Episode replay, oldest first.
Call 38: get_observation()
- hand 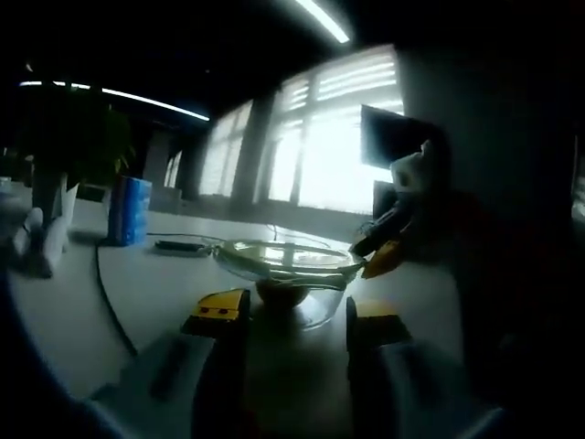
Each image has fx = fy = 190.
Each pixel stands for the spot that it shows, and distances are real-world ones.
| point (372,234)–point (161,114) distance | 16.1 feet |
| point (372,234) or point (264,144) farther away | point (264,144) |
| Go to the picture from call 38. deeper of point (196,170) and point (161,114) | point (196,170) |
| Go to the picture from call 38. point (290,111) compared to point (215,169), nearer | point (290,111) |
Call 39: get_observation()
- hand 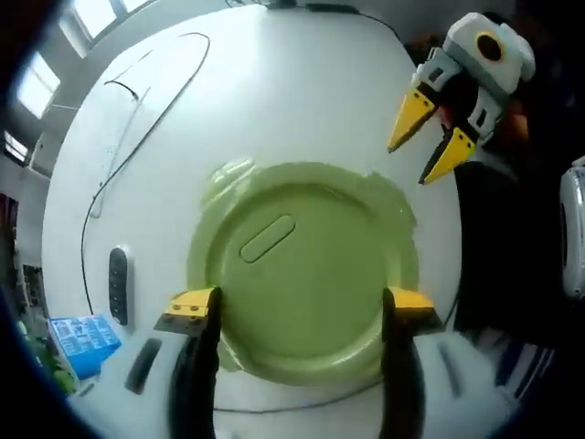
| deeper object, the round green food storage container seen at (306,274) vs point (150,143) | point (150,143) |
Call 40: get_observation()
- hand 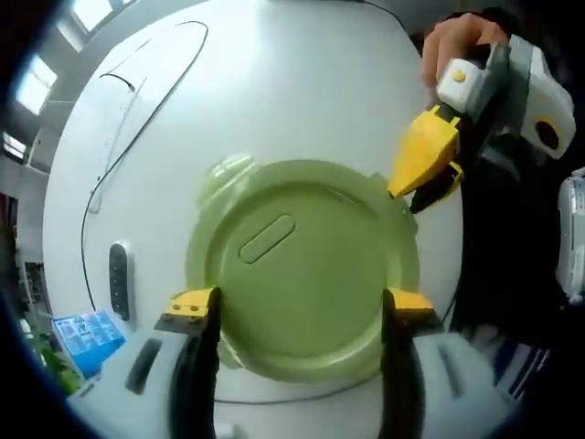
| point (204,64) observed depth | 0.8 feet |
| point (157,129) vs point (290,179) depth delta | 0.3 feet |
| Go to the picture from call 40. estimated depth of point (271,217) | 0.4 feet |
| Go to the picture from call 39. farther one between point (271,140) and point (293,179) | point (271,140) |
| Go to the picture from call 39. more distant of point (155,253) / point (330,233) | point (155,253) |
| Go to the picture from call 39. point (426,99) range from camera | 0.3 feet |
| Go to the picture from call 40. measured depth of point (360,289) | 0.4 feet |
